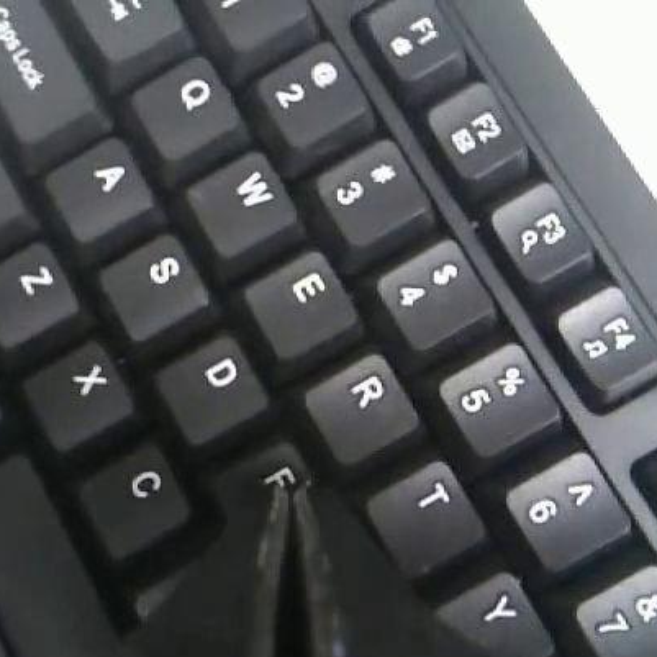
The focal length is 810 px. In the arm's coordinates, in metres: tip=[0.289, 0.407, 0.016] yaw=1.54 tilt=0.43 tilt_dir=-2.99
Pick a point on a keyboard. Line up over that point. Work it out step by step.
Keyboard: pixel (113, 266)
Where the gripper would land: (291, 580)
Error right in the picture ~ -0.030 m
Error up in the picture ~ 0.049 m
Picture right, in the arm's axes = (cos(yaw), sin(yaw)) = (cos(1.54), sin(1.54)) = (0.031, 1.000)
Picture up, in the arm's axes = (-sin(yaw), cos(yaw)) = (-1.000, 0.031)
Move = error right * picture right + error up * picture up = -0.030 * (0.031, 1.000) + 0.049 * (-1.000, 0.031) = (-0.050, -0.028) m
Goal = tip + move = (0.289, 0.407) + (-0.050, -0.028) = (0.239, 0.379) m
Length of the move = sqrt((-0.050)**2 + (-0.028)**2) = 0.057 m
Lined up before the move (within 0.02 m)? 0.057 >= 0.02, so no
